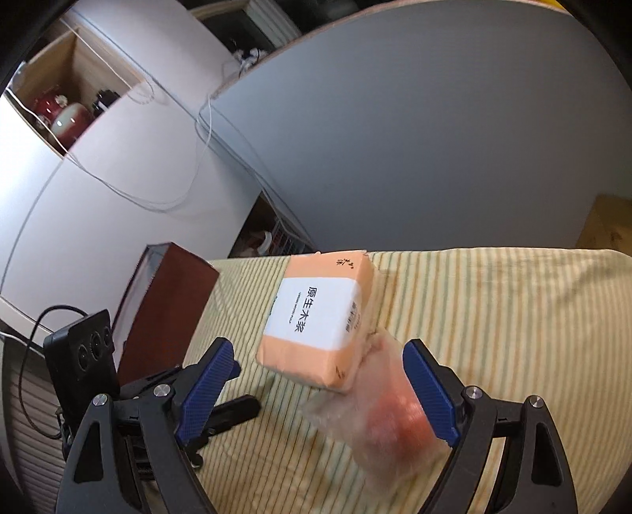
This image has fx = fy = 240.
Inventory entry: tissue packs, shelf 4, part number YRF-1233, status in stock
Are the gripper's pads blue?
Yes, they are blue.
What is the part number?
The part number is YRF-1233.
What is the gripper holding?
The gripper's jaws are open and don't appear to be holding anything.
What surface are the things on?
They are on a surface covered with a striped, pale yellow cloth.
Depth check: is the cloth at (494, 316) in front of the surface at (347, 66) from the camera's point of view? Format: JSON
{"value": true}
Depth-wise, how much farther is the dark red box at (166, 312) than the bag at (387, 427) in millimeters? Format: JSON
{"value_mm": 180}
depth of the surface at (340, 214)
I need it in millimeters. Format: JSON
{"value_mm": 738}
